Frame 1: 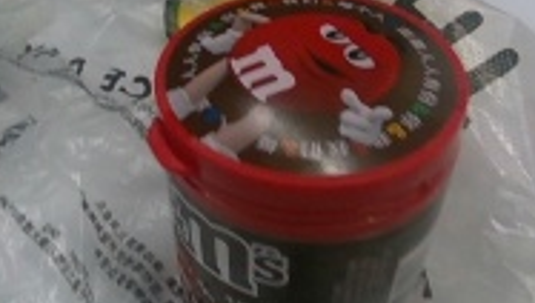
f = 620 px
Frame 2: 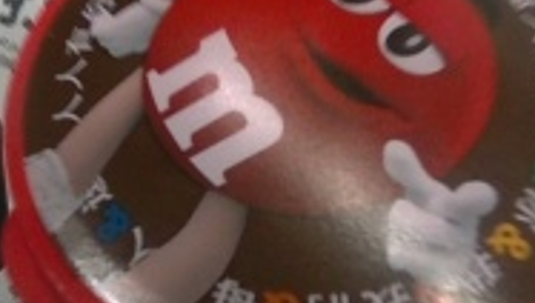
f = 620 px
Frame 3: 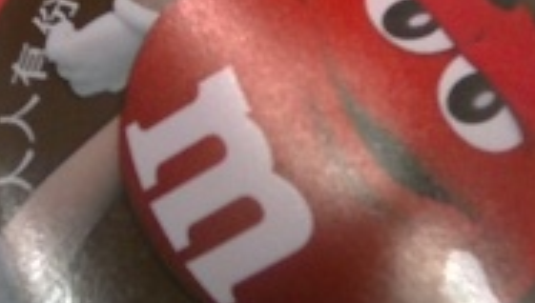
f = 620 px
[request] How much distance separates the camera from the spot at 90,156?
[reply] 44 millimeters
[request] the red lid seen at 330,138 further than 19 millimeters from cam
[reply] yes
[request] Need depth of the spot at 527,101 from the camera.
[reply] 46 millimeters
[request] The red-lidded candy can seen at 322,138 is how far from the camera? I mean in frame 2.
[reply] 58 millimeters
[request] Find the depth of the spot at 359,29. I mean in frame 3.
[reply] 47 millimeters
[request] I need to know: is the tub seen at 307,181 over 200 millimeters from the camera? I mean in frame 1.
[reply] no
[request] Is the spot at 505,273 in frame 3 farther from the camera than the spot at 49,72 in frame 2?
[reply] no
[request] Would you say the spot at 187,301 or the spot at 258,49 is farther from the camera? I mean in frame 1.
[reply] the spot at 187,301
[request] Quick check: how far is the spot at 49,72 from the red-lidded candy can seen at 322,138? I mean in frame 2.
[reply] 30 millimeters
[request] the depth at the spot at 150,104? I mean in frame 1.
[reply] 205 millimeters
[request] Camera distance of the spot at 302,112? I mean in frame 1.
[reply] 116 millimeters
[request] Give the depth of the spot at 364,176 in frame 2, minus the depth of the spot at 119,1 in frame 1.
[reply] -215 millimeters
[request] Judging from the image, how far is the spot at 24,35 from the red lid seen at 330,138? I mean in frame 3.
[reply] 24 millimeters
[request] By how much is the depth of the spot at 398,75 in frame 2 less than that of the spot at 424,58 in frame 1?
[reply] 68 millimeters
